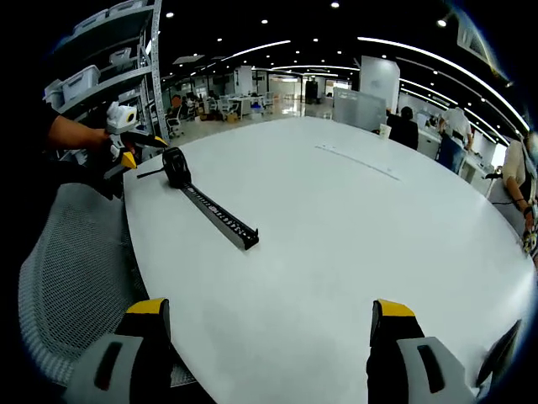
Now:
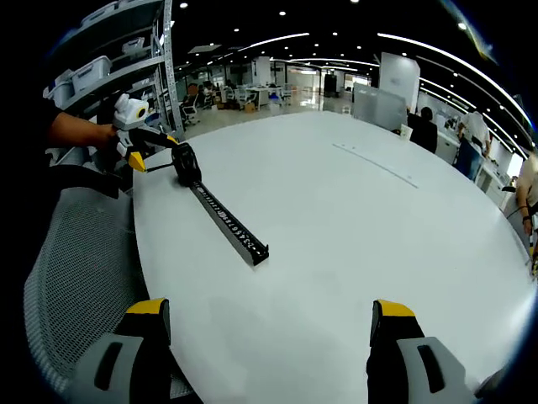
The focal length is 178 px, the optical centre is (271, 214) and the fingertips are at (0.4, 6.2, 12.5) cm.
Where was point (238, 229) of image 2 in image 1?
[228, 219]
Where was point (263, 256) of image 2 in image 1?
[253, 240]
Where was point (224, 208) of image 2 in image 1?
[214, 203]
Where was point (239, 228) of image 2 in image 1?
[230, 219]
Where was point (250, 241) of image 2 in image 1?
[241, 229]
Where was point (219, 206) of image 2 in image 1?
[210, 202]
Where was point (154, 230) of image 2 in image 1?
[147, 229]
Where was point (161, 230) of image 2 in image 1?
[155, 227]
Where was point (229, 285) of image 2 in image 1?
[223, 270]
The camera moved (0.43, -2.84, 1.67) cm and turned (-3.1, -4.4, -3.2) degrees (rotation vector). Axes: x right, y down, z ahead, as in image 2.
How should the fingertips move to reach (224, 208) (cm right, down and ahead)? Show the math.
In image 1: (214, 203)
Lens distortion: small
Without the rotation = (214, 203) rotated by (3.1, 4.4, 3.2) degrees = (229, 191)
Disparity in y = 191 - 208 = -17 px
Pixels from centre = 191 - 214 = -23 px
Depth = (focal length * move down - pixels from centre * move ahead) / disparity = (178 * (-2.84) - (-23) * 1.67) / (-17) = (-505.52 - (-38.41)) / (-17) = -467.11 / (-17) = 27.5 cm
Right of the camera: about -7.6 cm
Down from the camera: about -0.9 cm
Offset = (right, down, depth) - fingertips = (-7.6, -0.9, 27.5) - (0.4, 6.2, 12.5) = (-8.0, -7.1, 15.0) cm
Would closing now pinch that exact spot? no
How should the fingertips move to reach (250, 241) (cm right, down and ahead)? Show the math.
In image 1: (241, 229)
Lens distortion: small
Without the rotation = (241, 229) rotated by (3.1, 4.4, 3.2) degrees = (254, 218)
Disparity in y = 218 - 241 = -23 px
Pixels from centre = 218 - 214 = 4 px
Depth = (focal length * move down - pixels from centre * move ahead) / disparity = (178 * (-2.84) - 4 * 1.67) / (-23) = (-505.52 - 6.68) / (-23) = -512.2 / (-23) = 22.3 cm
Right of the camera = (x - centre x) * depth / focal length = (250 - 271) * 22.3 / 178 = -2.6 cm
Down from the camera = (y - centre y) * depth / focal length = (241 - 214) * 22.3 / 178 = 3.4 cm
Offset = (right, down, depth) - fingertips = (-2.6, 3.4, 22.3) - (0.4, 6.2, 12.5) = (-3.0, -2.8, 9.8) cm
Would closing now pinch that exact spot? no
